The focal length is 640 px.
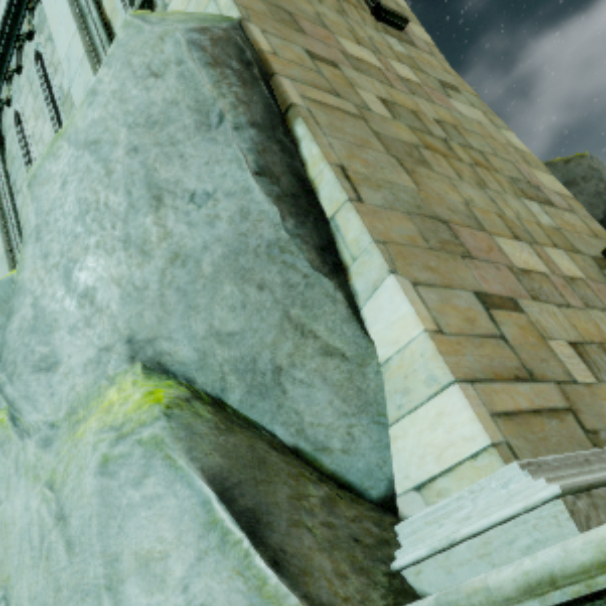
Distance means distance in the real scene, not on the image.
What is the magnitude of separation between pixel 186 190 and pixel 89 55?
3.57m

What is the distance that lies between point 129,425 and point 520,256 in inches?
123

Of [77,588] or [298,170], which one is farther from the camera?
[298,170]

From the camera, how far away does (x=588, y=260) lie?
5790 mm

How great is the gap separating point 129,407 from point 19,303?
1646mm

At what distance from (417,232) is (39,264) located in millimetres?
2532

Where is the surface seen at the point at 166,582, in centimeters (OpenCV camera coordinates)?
(-59, 121, 261)

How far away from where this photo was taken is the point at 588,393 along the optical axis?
3.90 meters

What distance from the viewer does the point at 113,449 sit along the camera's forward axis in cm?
303

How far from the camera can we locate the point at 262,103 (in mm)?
4347

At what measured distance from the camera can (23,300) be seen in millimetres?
4330

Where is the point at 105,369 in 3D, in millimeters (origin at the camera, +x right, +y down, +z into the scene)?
(-1192, 404, 3731)

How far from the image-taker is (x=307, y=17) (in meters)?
6.09

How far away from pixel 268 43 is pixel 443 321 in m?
2.68

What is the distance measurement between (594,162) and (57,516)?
7.36m

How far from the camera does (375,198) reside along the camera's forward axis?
13.5 ft

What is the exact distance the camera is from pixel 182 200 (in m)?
4.00

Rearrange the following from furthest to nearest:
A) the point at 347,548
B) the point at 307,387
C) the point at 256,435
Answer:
the point at 307,387 → the point at 256,435 → the point at 347,548

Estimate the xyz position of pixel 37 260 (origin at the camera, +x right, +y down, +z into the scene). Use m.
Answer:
(-1.87, -0.29, 4.39)

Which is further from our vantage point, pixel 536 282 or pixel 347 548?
pixel 536 282

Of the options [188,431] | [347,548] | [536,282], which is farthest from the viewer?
[536,282]

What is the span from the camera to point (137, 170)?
13.7 feet

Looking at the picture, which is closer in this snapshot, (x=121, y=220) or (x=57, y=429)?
(x=57, y=429)
